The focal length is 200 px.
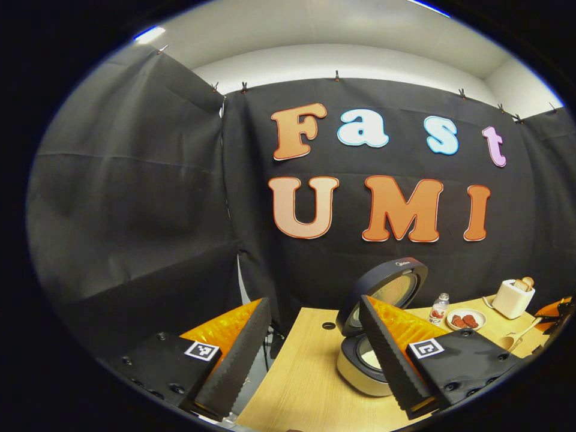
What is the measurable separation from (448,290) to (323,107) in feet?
4.015

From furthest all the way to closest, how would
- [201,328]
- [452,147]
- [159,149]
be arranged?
[452,147]
[159,149]
[201,328]

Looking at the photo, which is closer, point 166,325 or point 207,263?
point 166,325

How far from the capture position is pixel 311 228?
0.857m

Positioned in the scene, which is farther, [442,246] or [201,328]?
[442,246]

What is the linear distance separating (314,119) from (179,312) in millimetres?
1086

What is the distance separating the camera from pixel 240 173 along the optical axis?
946mm

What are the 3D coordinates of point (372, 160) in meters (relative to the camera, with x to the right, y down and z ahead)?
(0.360, -0.275, 0.734)

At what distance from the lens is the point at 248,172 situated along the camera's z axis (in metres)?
0.949

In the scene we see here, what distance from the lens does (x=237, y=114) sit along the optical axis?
3.022 feet

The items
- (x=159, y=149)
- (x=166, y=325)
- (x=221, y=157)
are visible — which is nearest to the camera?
(x=166, y=325)

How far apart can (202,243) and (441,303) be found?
0.968m

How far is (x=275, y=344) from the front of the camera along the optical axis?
42.67 inches

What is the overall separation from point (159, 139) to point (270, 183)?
0.555 meters

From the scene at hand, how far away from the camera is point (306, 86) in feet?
2.616

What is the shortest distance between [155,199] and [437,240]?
113.3 cm

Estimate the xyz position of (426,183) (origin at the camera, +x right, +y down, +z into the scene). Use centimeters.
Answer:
(59.3, -16.5, 65.6)

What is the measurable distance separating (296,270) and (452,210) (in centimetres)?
83.4

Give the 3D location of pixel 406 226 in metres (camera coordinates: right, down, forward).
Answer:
(0.503, 0.051, 0.703)

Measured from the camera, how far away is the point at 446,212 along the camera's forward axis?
63.7 centimetres

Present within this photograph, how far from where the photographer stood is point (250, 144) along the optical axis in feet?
3.069

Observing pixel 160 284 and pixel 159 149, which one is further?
pixel 159 149

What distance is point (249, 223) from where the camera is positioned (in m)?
0.977
